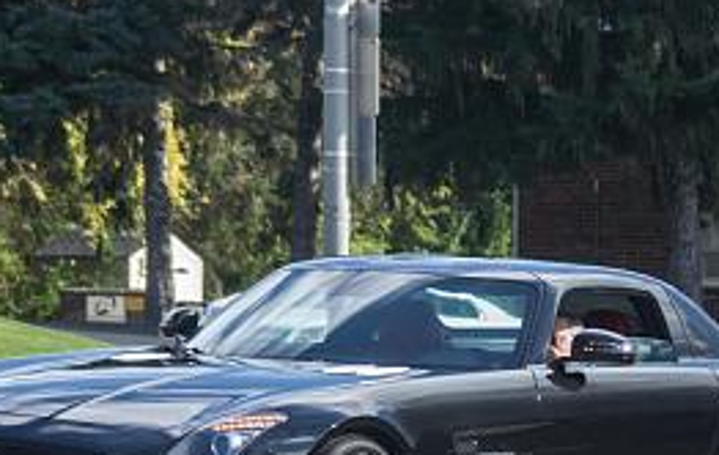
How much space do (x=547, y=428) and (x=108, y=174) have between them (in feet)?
183

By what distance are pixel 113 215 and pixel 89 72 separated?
18958 millimetres

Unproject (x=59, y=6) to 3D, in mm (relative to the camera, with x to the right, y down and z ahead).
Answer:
(-5160, -3795, 59559)

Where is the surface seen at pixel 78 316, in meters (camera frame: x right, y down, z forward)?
(-6.40, 2.03, 78.89)

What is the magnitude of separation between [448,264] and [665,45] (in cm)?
3899

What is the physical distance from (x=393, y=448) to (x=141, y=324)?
51601mm

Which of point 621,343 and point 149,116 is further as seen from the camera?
point 149,116

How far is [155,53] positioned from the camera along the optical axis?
195 feet

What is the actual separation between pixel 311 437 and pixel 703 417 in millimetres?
2513

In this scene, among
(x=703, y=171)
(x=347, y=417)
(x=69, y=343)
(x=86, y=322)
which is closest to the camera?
(x=347, y=417)

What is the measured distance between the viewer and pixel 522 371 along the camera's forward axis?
1404 cm

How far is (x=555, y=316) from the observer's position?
14.4 meters

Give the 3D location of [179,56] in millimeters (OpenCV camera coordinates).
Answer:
(-3132, -2990, 60499)

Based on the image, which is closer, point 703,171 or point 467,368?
point 467,368

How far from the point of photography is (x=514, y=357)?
14.1 meters

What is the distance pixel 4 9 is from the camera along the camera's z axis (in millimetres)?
60401

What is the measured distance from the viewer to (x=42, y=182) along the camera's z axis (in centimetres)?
7382

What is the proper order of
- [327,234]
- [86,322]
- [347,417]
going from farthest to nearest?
[86,322]
[327,234]
[347,417]

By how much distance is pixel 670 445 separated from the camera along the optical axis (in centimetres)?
1455

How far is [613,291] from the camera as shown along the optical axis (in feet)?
49.1

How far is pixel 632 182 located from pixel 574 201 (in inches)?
56.4

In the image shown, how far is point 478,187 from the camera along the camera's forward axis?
187 feet

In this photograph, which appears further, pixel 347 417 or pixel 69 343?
pixel 69 343
